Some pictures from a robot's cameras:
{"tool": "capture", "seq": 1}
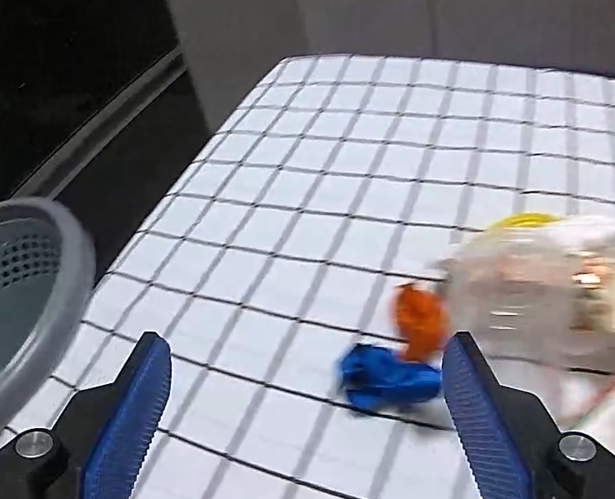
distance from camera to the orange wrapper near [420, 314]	10.6 in
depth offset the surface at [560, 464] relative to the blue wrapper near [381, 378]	-6.8 in
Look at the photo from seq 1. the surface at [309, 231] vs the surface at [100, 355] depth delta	2.0 in
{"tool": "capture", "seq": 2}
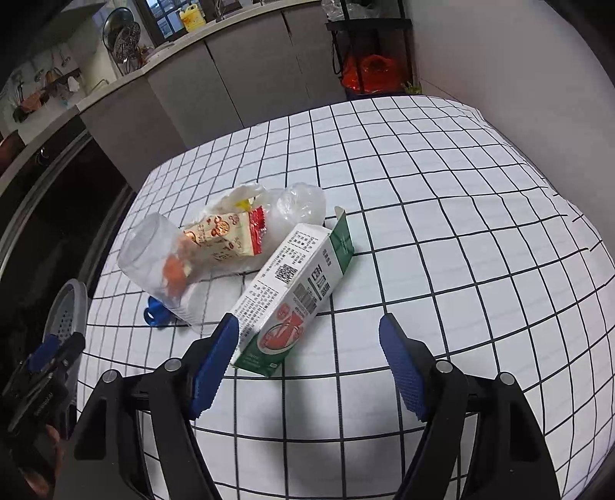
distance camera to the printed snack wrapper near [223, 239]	6.6 in
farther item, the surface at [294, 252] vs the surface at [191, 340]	the surface at [191, 340]
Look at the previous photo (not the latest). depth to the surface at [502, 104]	16.8 in
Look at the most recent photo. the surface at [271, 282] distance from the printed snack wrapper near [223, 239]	2.2 in
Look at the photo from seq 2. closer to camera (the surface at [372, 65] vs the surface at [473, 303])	the surface at [473, 303]
